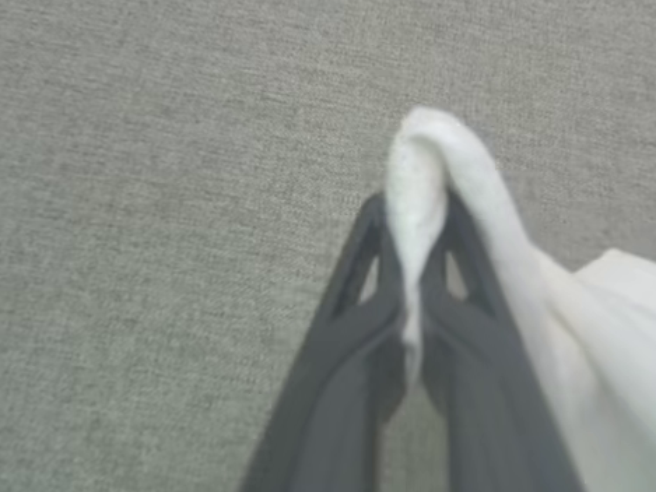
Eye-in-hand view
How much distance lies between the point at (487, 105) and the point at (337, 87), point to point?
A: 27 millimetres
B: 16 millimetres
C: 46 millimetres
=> C
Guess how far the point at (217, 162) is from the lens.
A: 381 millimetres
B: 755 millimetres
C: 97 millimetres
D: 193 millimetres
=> D
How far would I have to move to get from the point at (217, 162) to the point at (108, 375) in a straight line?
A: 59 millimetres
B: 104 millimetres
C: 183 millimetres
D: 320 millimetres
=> A
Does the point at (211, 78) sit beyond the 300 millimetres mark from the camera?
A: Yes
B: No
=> B
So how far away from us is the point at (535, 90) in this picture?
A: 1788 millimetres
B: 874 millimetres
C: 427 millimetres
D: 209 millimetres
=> D
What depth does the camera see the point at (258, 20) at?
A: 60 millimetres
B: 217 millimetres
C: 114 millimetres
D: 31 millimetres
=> B
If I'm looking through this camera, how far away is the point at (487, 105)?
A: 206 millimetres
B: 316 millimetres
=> A
